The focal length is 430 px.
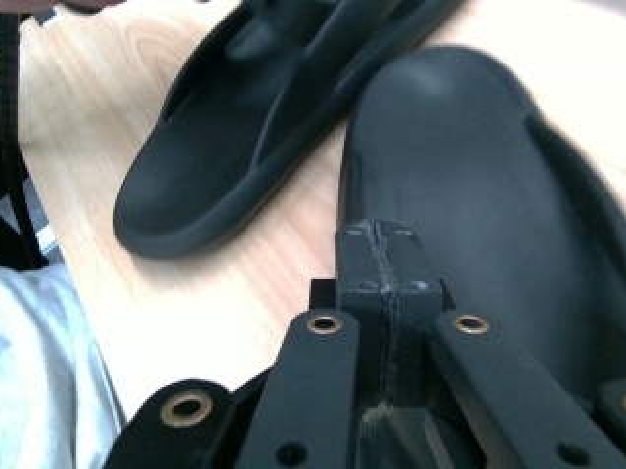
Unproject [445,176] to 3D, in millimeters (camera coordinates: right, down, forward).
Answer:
(60, -26, 189)

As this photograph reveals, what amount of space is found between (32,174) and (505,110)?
32.3 cm

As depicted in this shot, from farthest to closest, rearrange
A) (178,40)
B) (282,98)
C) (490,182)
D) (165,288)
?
(178,40), (165,288), (282,98), (490,182)

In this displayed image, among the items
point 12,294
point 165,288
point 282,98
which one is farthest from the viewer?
point 12,294

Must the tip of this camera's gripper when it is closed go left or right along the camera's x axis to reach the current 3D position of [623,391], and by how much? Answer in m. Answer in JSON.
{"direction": "right", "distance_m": 0.026}

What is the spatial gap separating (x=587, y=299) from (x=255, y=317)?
0.14 m

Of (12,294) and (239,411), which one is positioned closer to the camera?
(239,411)

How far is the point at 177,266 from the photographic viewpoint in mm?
234

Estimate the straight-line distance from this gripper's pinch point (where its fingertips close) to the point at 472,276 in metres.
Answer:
0.07

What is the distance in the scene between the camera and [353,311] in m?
0.08

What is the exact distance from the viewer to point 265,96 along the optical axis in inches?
9.62

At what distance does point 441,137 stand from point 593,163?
68 mm

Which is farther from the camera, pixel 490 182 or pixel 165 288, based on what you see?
pixel 165 288

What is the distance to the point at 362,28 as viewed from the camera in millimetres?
216

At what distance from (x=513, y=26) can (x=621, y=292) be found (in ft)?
0.57

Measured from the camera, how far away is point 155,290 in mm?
232

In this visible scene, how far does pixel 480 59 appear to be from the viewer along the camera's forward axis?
8.18 inches

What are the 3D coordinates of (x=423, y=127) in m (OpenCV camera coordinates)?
(0.054, -0.052, 0.204)

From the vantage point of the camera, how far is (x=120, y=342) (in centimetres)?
22.4

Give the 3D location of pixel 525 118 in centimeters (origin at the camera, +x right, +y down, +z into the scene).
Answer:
(9.7, -5.3, 18.9)

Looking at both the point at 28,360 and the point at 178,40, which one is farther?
the point at 178,40

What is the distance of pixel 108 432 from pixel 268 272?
0.11 meters

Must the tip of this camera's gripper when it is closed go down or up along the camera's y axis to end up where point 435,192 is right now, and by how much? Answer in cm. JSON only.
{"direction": "up", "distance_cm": 2.5}

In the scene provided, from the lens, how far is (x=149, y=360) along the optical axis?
213mm

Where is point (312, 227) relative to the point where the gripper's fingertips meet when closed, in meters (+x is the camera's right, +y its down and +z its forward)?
(-0.016, -0.010, 0.105)

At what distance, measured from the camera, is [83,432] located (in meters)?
0.22

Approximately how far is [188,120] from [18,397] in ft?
0.57
